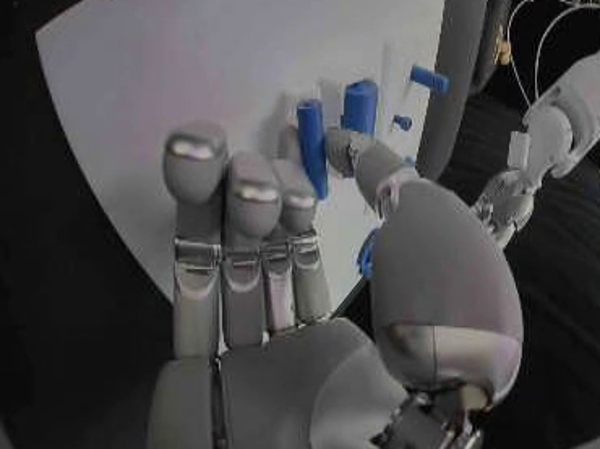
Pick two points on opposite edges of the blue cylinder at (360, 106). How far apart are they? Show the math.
Real size ≈ 2.1 cm
Endpoints: (344, 104), (375, 108)
Size in the image = sqrt((375 - 344)^2 + (108 - 104)^2) = 31 px
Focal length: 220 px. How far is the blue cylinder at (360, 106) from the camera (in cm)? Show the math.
Depth = focal length * real size / size in the image = 220 * 2.1 / 31 = 14.9 cm
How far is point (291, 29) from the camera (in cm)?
10.9
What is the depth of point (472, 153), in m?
1.52
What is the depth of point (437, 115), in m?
0.38
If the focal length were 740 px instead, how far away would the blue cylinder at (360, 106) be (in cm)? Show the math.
Depth = focal length * real size / size in the image = 740 * 2.1 / 31 = 50.1 cm
